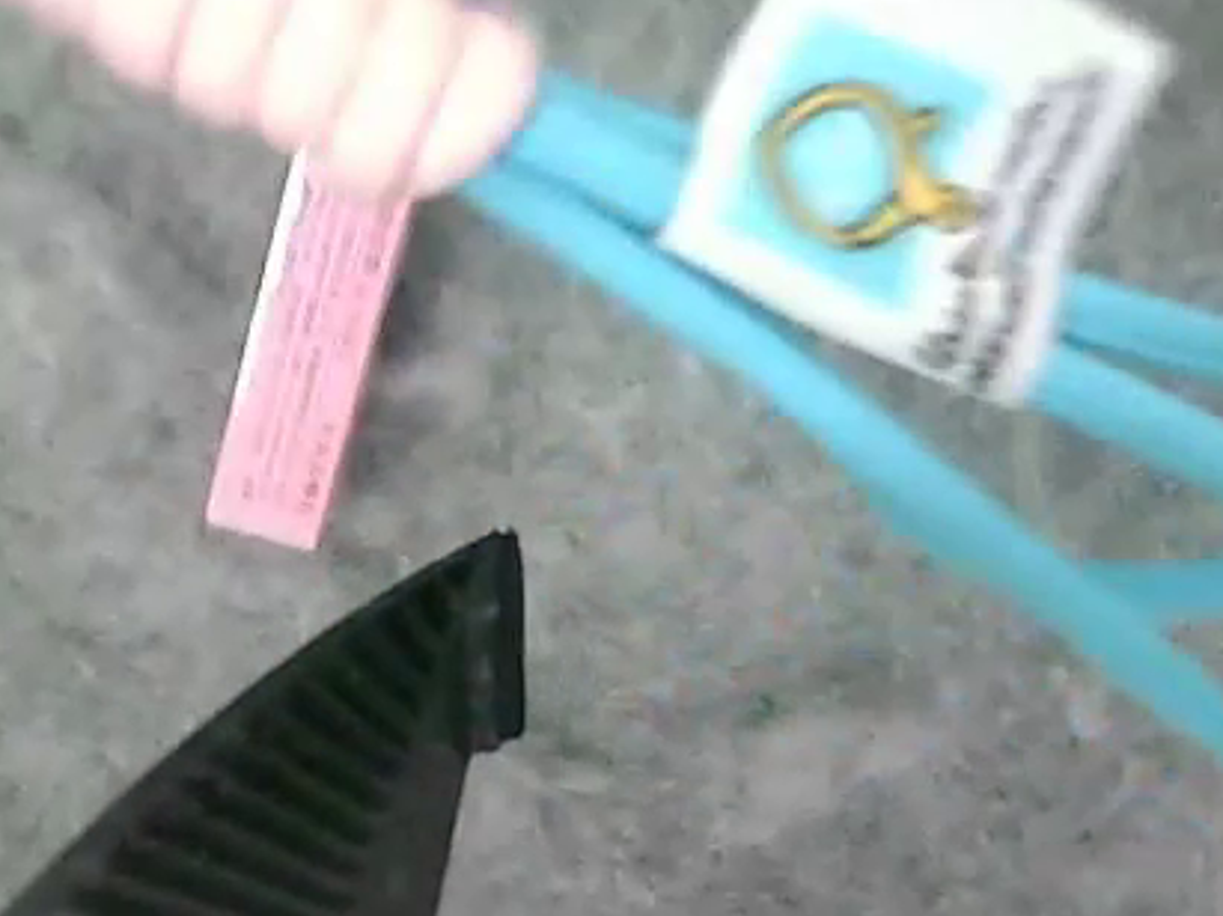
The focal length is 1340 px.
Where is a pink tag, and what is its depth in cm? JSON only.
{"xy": [331, 263], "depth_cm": 18.1}
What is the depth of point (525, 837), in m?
0.22
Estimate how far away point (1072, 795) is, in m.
0.23
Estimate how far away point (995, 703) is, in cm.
22.1
